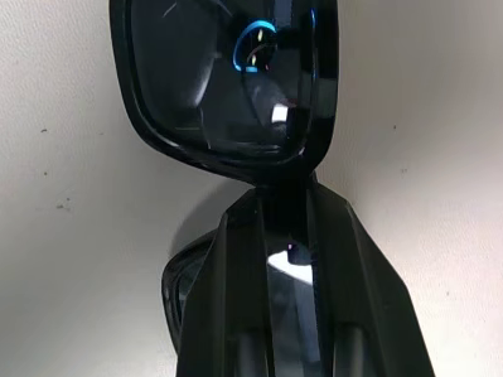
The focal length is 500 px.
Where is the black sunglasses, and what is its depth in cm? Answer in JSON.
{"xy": [219, 67], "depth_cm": 12.2}
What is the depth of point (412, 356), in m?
0.079
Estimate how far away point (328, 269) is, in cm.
9.7
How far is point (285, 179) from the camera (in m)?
0.128
